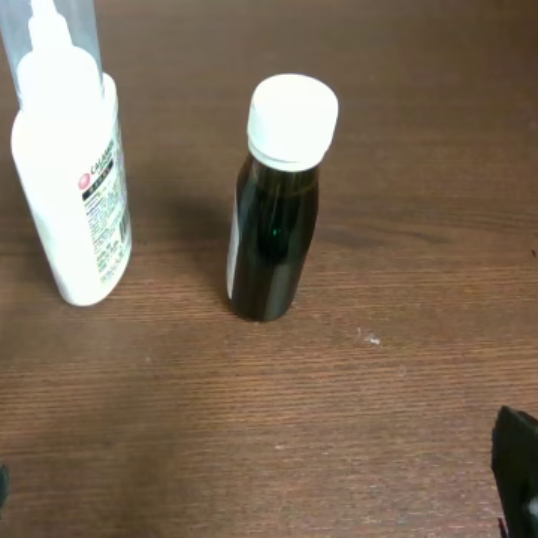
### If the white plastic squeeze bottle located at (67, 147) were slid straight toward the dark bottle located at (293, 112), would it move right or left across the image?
right

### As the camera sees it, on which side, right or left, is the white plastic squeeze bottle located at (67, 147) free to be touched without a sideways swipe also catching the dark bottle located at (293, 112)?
left

